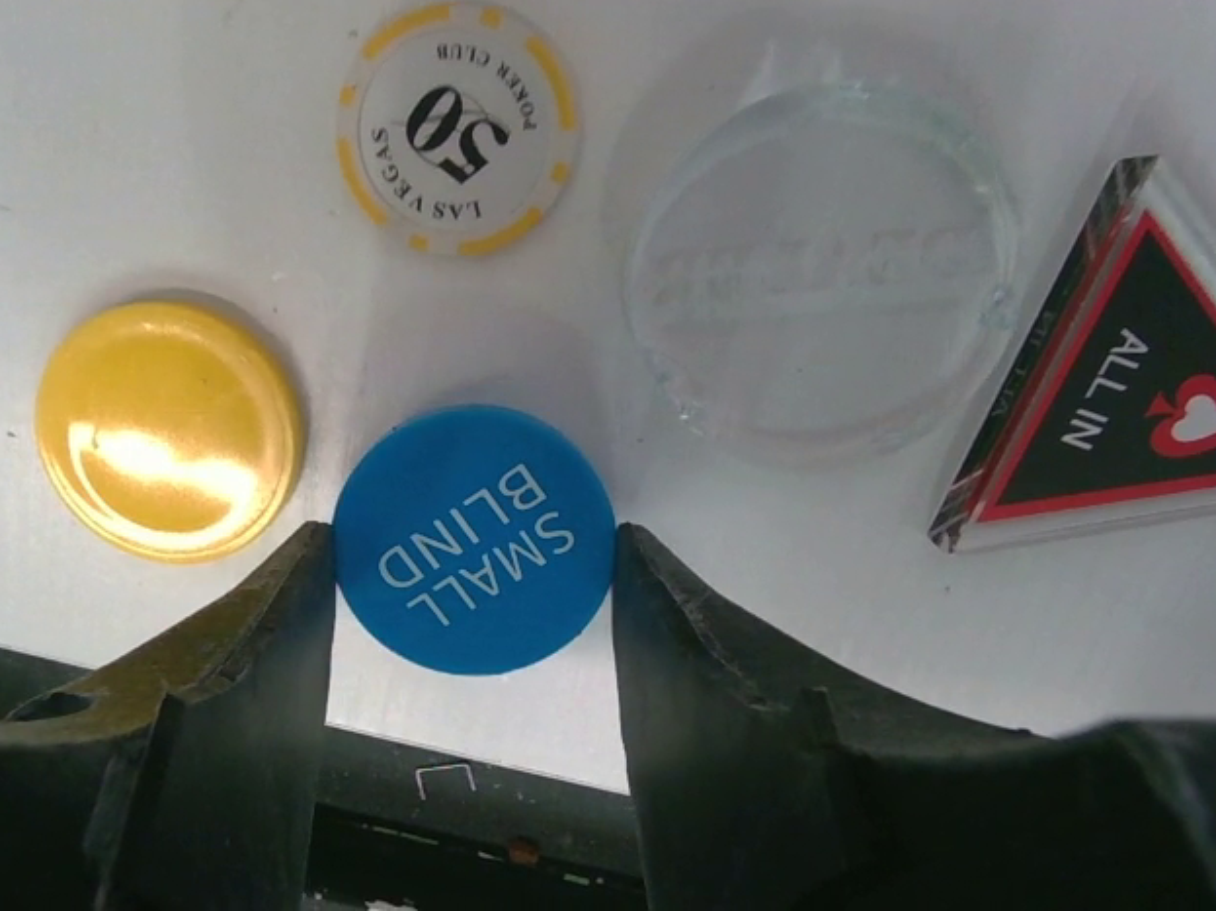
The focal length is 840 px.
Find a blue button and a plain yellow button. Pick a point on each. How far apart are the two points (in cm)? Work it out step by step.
Blue button: at (471, 506), depth ~ 14.2 cm
Plain yellow button: at (166, 398), depth ~ 15.3 cm
Offset in the image plane ~ 5.9 cm
Depth offset = 15.3 - 14.2 = 1.1 cm
Straight-line distance = sqrt(offset in the image plane**2 + depth offset**2) = sqrt(5.9**2 + 1.1**2) = 6.0 cm
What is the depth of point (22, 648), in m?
0.174
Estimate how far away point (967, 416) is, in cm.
14.9
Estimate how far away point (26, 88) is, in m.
0.144
